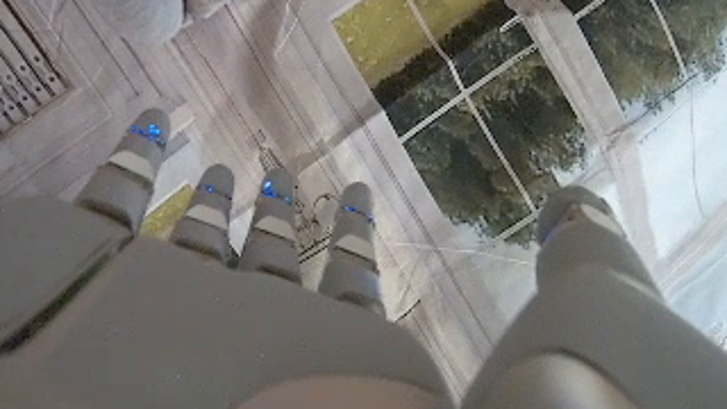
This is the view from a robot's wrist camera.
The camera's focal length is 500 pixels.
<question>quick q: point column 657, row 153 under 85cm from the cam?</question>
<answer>Yep.</answer>
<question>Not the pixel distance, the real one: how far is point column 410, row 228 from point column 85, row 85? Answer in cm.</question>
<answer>Around 32.1cm.</answer>
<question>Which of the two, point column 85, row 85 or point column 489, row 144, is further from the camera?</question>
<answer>Point column 489, row 144.</answer>
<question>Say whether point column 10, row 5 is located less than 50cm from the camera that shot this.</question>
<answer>Yep.</answer>
